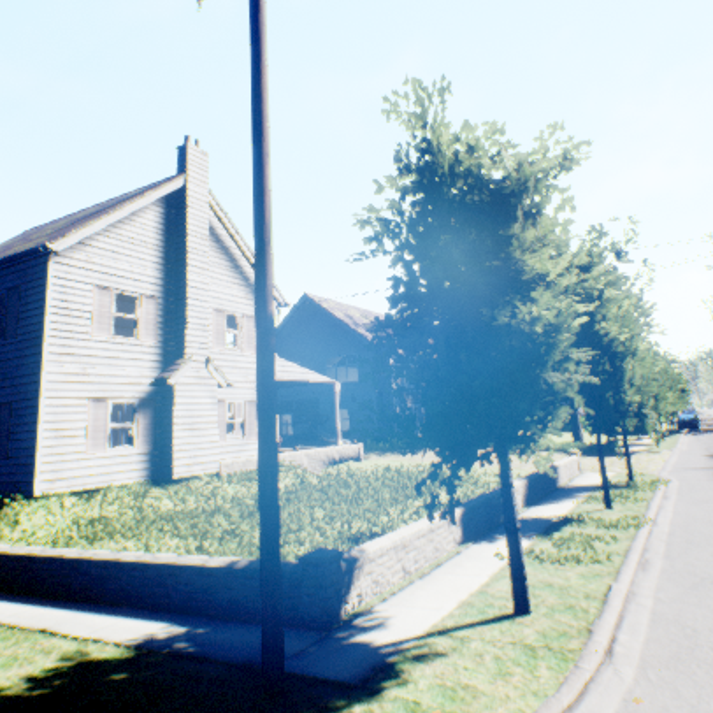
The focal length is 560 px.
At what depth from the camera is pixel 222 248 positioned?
22956 mm

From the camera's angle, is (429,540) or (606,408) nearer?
(429,540)

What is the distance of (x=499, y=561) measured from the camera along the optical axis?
10.6 m

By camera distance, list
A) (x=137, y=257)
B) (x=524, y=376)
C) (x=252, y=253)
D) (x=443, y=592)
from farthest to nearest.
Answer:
(x=252, y=253)
(x=137, y=257)
(x=443, y=592)
(x=524, y=376)

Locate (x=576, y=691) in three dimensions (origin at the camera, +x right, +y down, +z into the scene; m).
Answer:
(2.12, 3.15, 5.65)

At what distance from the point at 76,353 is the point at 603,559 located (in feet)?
49.2

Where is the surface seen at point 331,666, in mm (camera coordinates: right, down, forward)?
(-256, 3388, 6690)

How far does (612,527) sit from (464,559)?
12.8 feet

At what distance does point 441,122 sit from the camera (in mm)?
7852

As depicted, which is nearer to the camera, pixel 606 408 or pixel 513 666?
pixel 513 666

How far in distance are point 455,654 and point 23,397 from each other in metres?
14.8

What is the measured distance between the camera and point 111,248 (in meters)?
18.6

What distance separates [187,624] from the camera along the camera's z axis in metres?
8.67

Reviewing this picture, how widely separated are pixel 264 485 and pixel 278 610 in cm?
124

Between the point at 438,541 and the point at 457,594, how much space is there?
2.45 m

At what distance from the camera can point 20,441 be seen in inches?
655

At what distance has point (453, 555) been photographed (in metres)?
11.4

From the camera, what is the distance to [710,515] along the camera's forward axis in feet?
44.5

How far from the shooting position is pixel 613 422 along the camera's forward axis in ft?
47.7

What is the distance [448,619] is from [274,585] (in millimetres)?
2862

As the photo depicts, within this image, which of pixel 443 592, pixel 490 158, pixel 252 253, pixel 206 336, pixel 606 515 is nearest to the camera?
pixel 490 158

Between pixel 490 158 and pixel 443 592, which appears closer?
pixel 490 158

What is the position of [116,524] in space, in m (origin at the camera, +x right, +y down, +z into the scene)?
(-6.21, 4.27, 15.65)
